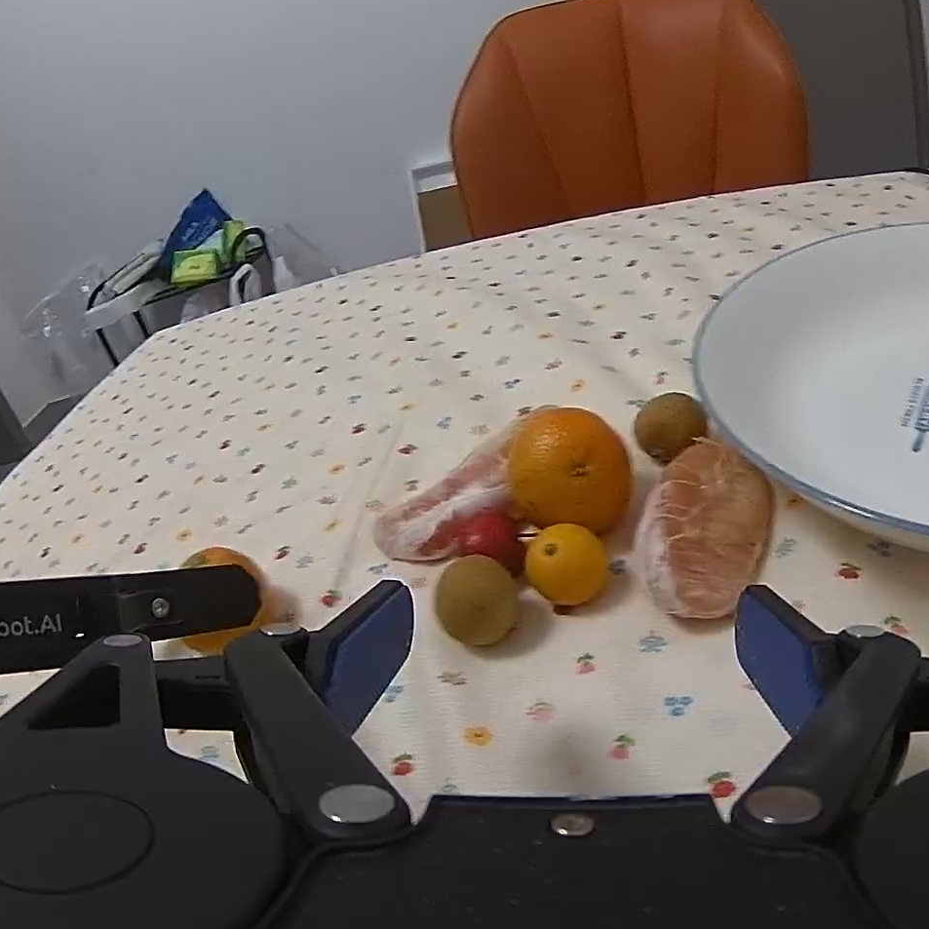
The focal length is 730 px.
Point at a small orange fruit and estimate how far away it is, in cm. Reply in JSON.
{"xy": [570, 470], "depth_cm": 23.0}
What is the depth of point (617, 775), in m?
0.170
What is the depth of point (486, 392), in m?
0.351
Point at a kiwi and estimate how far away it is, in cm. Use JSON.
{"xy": [473, 598], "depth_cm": 20.9}
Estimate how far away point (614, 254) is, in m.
0.457
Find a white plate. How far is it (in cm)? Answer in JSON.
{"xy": [873, 369], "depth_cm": 28.0}
